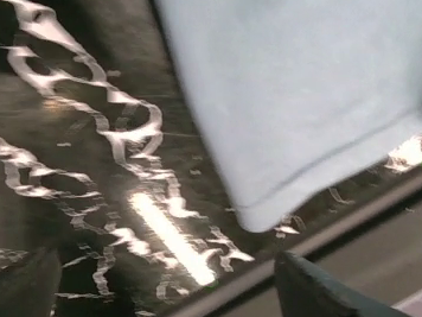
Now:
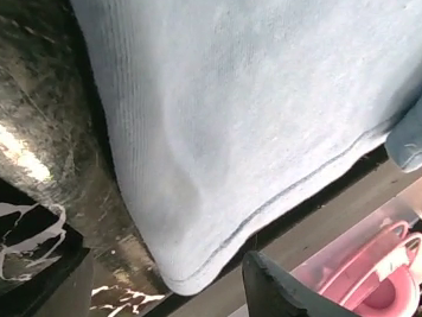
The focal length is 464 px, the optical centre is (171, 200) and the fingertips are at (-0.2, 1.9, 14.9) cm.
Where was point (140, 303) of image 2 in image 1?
[227, 255]
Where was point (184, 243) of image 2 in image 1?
[240, 167]
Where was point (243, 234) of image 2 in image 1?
[299, 185]
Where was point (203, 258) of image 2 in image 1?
[261, 190]
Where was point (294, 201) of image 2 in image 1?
[349, 166]
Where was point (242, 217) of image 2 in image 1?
[296, 165]
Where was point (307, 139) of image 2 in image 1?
[340, 100]
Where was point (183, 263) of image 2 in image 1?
[242, 187]
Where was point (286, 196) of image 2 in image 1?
[339, 157]
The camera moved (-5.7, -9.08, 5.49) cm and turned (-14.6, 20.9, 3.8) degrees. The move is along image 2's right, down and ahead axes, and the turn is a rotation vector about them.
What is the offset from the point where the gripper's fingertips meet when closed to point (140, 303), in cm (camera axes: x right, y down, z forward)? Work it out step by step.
Same point in image 1: (227, 255)
Lens distortion: small
Without the rotation = (227, 255) rotated by (14.6, -20.9, -3.8) degrees = (54, 137)
Parallax in y = 137 - 303 = -166 px
Pixels from centre = 137 - 200 = -63 px
Depth = (focal length · move down - pixels from centre · move ahead) / parallax = (464 · (-9.08) - (-63) · 5.49) / (-166) = (-4213.12 - (-345.87)) / (-166) = -3867.25 / (-166) = 23.3 cm
Right of the camera = (x - centre x) · depth / focal length = (140 - 171) · 23.3 / 464 = -1.6 cm
Down from the camera = (y - centre y) · depth / focal length = (303 - 200) · 23.3 / 464 = 5.2 cm
Offset = (right, down, depth) - fingertips = (-1.6, 5.2, 23.3) - (-0.2, 1.9, 14.9) = (-1.4, 3.3, 8.4) cm
Between the fingers? no
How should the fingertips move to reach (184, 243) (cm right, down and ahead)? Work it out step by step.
Same point in image 1: (240, 167)
Lens distortion: small
Without the rotation = (240, 167) rotated by (14.6, -20.9, -3.8) degrees = (60, 42)
Parallax in y = 42 - 243 = -201 px
Pixels from centre = 42 - 200 = -158 px
Depth = (focal length · move down - pixels from centre · move ahead) / parallax = (464 · (-9.08) - (-158) · 5.49) / (-201) = (-4213.12 - (-867.42)) / (-201) = -3345.7 / (-201) = 16.6 cm
Right of the camera = (x - centre x) · depth / focal length = (184 - 171) · 16.6 / 464 = 0.5 cm
Down from the camera = (y - centre y) · depth / focal length = (243 - 200) · 16.6 / 464 = 1.5 cm
Offset = (right, down, depth) - fingertips = (0.5, 1.5, 16.6) - (-0.2, 1.9, 14.9) = (0.7, -0.4, 1.7) cm
Between the fingers? maybe
